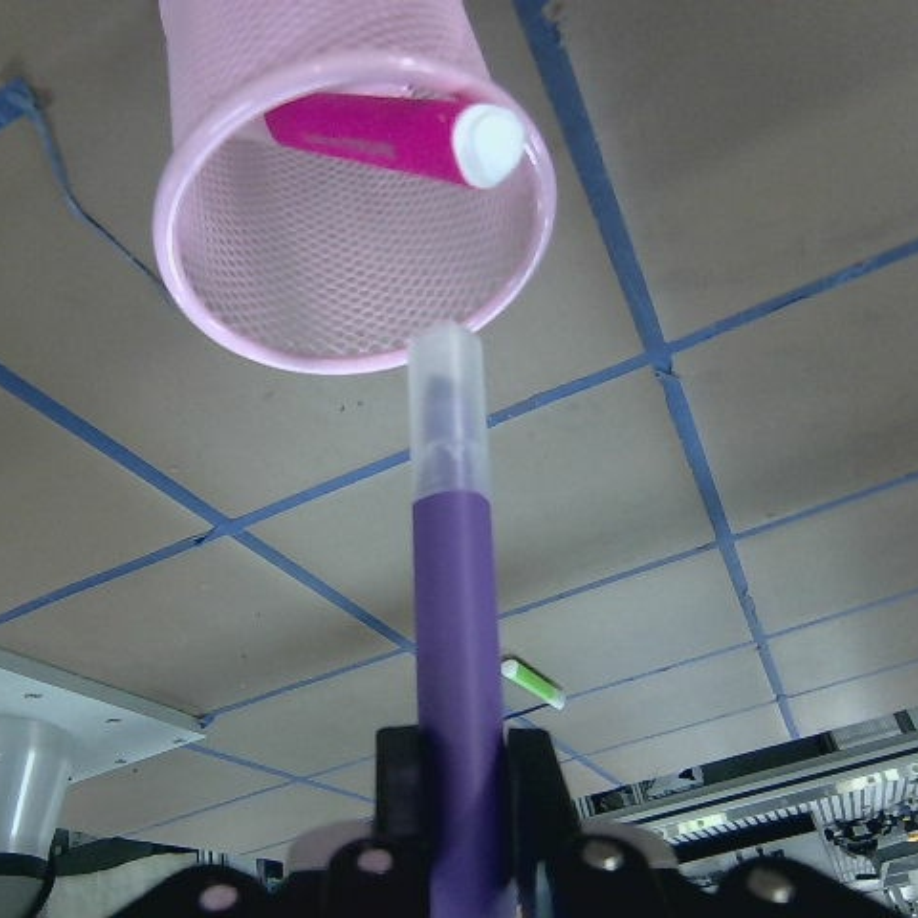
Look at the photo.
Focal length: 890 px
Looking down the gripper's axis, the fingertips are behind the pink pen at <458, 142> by 14 mm.
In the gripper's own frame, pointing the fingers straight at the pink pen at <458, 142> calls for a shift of 1 mm to the left and 115 mm up.
